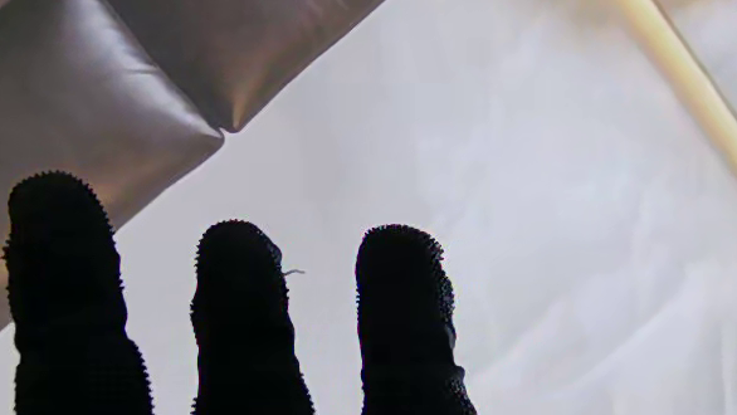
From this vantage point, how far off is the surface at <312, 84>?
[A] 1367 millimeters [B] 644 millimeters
[B]
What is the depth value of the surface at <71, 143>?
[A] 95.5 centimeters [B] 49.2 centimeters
[B]
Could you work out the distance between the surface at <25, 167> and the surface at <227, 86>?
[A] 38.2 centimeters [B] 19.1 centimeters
[B]
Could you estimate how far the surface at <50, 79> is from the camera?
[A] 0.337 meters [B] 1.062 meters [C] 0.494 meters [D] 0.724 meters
[C]
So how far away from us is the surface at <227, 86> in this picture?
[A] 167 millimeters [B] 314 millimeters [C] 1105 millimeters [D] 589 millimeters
[D]
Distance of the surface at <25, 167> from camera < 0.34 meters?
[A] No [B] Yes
[A]
